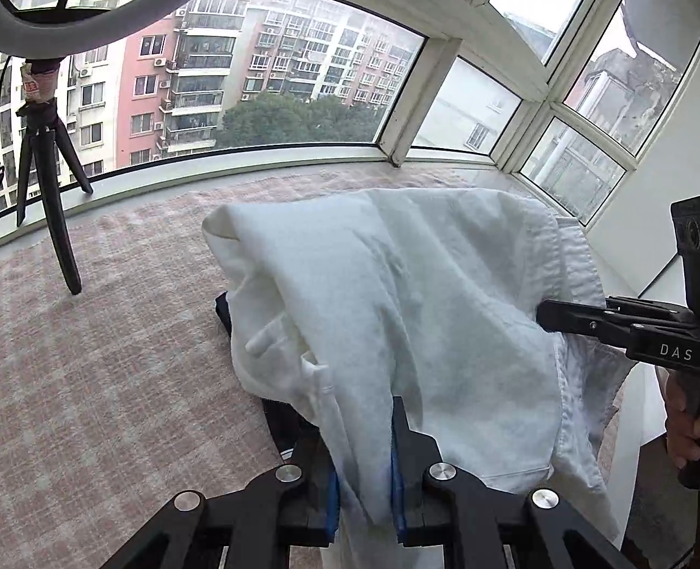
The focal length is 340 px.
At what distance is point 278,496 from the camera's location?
6.2cm

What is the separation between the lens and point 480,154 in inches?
43.75

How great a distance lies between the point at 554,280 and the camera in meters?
0.16

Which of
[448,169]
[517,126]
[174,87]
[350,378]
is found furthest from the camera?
[517,126]

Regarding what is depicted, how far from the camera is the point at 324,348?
8.8 centimetres

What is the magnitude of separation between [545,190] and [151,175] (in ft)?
4.40

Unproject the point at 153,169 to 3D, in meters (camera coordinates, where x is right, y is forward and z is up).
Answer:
(-0.268, 0.381, 0.163)

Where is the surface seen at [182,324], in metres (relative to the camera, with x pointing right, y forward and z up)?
(-0.137, 0.245, -0.030)

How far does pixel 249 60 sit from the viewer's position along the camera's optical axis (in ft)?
1.32

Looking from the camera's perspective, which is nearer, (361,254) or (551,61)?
(361,254)

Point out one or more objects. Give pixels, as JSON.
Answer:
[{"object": "white garment", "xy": [399, 299]}]

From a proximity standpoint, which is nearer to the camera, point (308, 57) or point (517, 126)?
point (308, 57)

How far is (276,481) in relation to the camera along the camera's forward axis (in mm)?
67

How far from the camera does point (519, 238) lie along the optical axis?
0.17 meters

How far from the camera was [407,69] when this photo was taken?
23.80 inches

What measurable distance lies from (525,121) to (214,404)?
1.34 m

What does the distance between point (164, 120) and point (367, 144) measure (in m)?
0.45

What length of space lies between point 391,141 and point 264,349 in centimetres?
70.3
